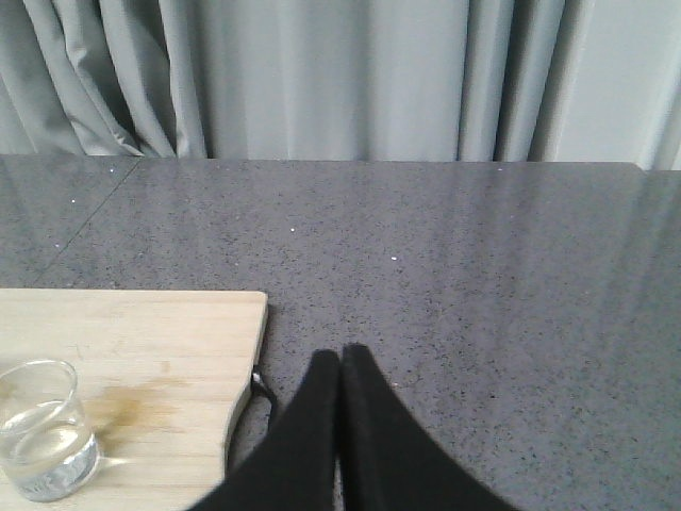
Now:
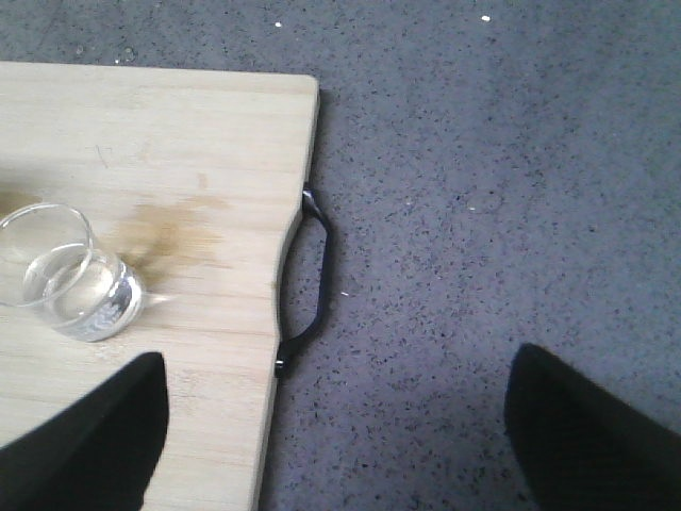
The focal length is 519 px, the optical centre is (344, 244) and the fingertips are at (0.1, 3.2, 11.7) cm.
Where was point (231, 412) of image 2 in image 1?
out of view
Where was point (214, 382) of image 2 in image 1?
out of view
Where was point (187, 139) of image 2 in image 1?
[156, 337]
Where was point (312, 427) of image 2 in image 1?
out of view
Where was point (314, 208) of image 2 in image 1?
[261, 385]
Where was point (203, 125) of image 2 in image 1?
[171, 326]
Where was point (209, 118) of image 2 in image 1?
[176, 321]
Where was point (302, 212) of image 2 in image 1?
[251, 389]
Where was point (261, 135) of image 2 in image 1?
[219, 331]
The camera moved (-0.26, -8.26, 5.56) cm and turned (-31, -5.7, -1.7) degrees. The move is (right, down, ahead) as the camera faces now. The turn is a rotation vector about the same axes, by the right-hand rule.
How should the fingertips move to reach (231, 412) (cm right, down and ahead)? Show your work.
Match in image 1: out of view, so can't triangulate
Depth ≈ 24.5 cm
Right of the camera = (x − centre x) × depth ÷ focal length = (231 − 344) × 24.5 ÷ 519 = -5.3 cm
Down from the camera = (y − centre y) × depth ÷ focal length = (412 − 244) × 24.5 ÷ 519 = 7.9 cm
From the fingertips = (right, down, depth) − fingertips = (-5.3, 7.9, 24.5) − (0.1, 3.2, 11.7) = (-5.4, 4.7, 12.8) cm
Between the fingers? no
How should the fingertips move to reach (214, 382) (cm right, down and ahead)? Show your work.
Match in image 1: out of view, so can't triangulate
Depth ≈ 25.2 cm
Right of the camera = (x − centre x) × depth ÷ focal length = (214 − 344) × 25.2 ÷ 519 = -6.3 cm
Down from the camera = (y − centre y) × depth ÷ focal length = (382 − 244) × 25.2 ÷ 519 = 6.7 cm
From the fingertips = (right, down, depth) − fingertips = (-6.3, 6.7, 25.2) − (0.1, 3.2, 11.7) = (-6.4, 3.5, 13.5) cm
Between the fingers? no
